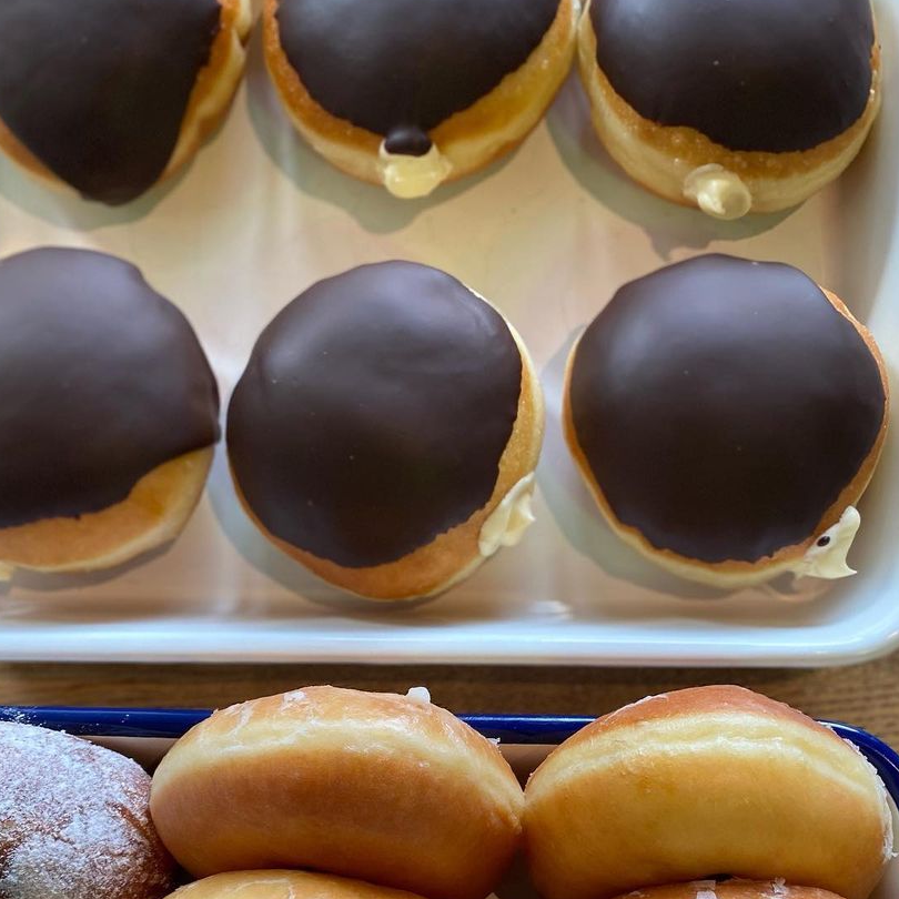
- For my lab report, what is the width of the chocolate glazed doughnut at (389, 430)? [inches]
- 3.3 in wide.
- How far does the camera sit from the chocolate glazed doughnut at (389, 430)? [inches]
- 20.1 in, roughly.
